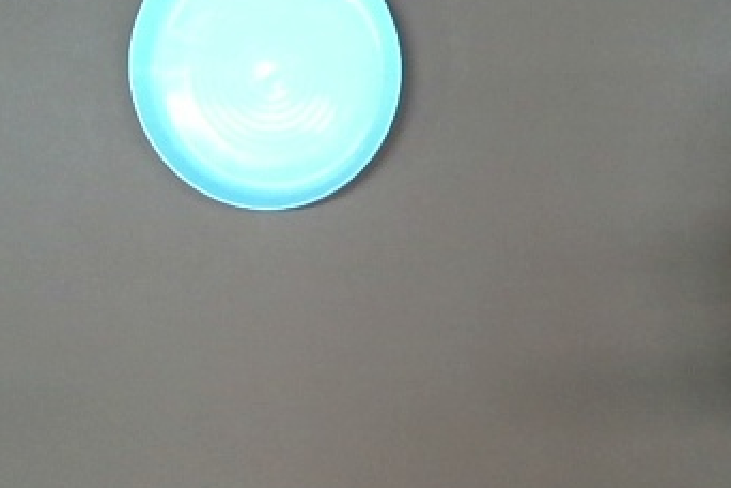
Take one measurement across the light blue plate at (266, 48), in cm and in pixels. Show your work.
True size ≈ 18.4 cm
Edge pixels: (129, 67), (400, 67)
Size in the image = 400 - 129 = 271 px
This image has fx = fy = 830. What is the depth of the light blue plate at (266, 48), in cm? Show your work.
Distance = focal length · true size / size in the image = 830 · 18.4 / 271 = 56.4 cm
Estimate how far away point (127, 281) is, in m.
0.604
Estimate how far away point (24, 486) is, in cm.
63.7
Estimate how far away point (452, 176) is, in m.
0.580
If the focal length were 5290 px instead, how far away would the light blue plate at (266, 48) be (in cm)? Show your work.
Distance = focal length · true size / size in the image = 5290 · 18.4 / 271 = 359.2 cm
